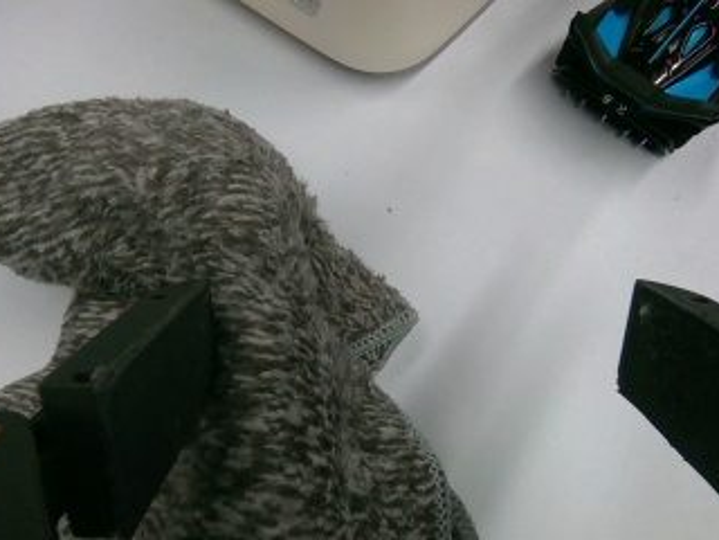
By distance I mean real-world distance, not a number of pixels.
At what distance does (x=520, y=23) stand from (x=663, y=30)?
0.06m

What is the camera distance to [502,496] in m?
0.15

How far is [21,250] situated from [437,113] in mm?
157

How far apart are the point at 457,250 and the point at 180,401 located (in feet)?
0.42

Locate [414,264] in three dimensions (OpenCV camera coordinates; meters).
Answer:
(0.021, -0.002, 0.182)

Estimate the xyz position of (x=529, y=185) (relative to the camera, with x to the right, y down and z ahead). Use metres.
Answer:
(0.069, -0.034, 0.196)

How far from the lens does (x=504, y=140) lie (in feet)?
0.67

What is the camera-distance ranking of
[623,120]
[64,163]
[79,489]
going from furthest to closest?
[623,120]
[64,163]
[79,489]

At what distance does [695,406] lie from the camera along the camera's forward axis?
0.252 feet

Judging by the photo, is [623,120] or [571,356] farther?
[623,120]

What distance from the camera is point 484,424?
0.16 metres

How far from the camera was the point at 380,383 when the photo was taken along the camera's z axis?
0.543 ft

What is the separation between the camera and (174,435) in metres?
0.07

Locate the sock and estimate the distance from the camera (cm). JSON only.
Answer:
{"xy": [180, 214], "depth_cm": 10.4}

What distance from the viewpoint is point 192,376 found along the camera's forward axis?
79 millimetres

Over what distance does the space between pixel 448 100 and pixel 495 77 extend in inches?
1.04

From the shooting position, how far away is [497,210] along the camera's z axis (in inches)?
7.55

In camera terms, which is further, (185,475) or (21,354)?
(21,354)
